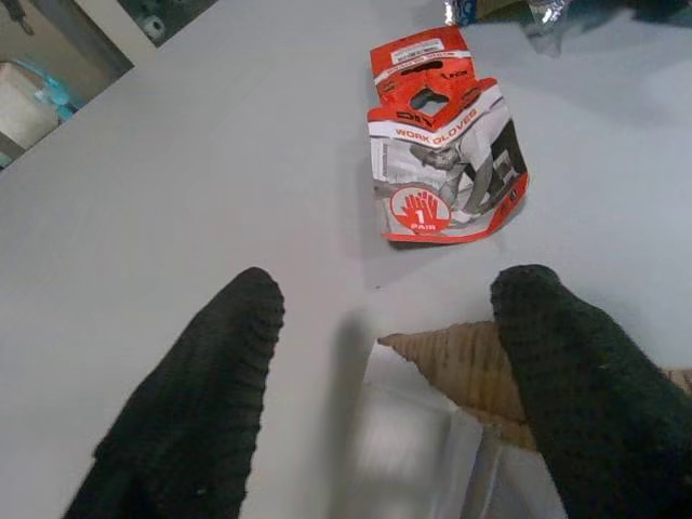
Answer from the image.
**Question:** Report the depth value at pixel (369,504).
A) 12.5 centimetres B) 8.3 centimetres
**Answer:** A

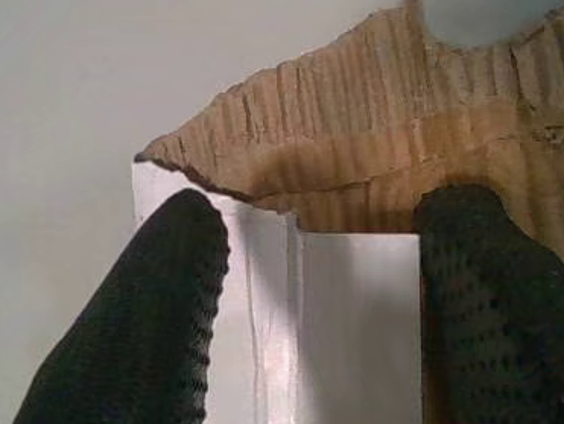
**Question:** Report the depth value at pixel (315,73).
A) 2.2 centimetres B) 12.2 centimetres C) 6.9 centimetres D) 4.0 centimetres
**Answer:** B

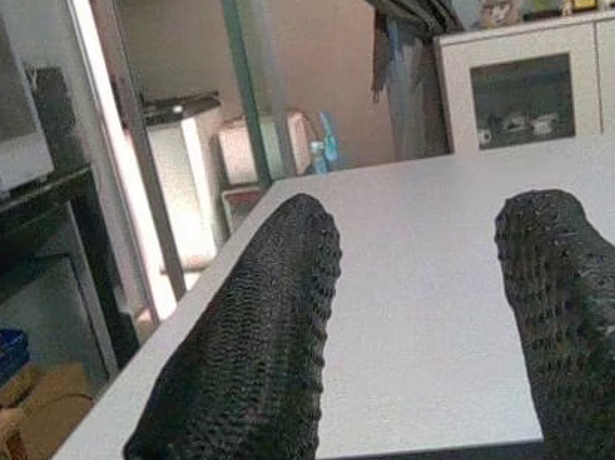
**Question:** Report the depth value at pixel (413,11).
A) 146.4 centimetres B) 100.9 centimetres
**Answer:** A

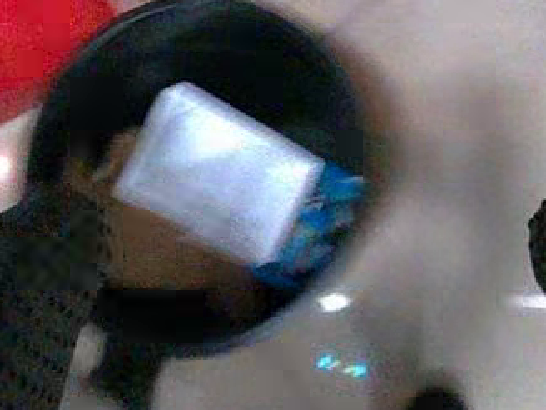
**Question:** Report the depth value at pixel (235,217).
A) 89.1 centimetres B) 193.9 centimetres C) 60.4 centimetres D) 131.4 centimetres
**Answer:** C

